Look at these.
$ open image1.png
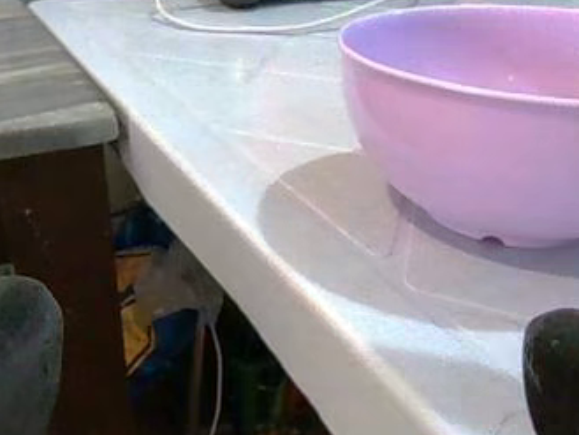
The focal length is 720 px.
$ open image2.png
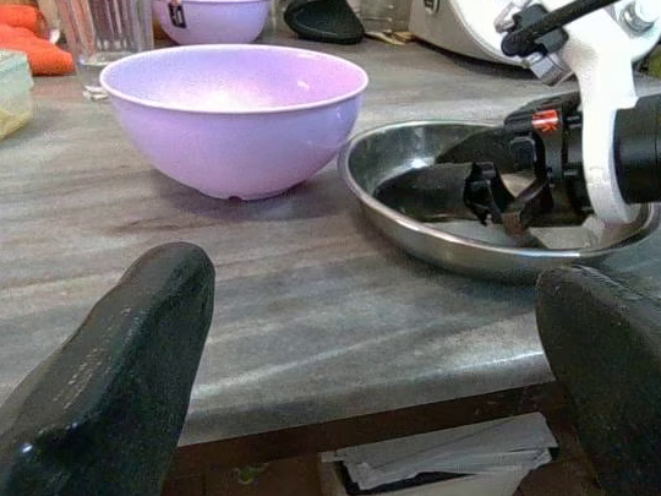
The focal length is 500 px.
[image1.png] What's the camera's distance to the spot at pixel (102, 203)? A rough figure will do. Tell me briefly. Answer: Close to 41cm.
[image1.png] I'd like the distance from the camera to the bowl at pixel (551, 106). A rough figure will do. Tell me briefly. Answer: 20cm, roughly.
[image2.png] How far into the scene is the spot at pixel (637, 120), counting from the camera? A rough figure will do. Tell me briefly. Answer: I'd estimate 18cm.
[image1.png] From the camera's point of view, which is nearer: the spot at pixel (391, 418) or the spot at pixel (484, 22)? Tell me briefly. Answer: The spot at pixel (391, 418) is in front.
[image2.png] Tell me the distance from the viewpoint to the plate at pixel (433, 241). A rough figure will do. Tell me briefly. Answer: Looks like 20cm.
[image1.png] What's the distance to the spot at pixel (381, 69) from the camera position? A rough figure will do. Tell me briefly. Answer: Depth: 23cm.
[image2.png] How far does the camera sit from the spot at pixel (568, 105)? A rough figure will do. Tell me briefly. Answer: It's roughly 20cm from the lens.
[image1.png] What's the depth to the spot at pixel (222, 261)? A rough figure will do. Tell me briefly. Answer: Estimated at 29cm.
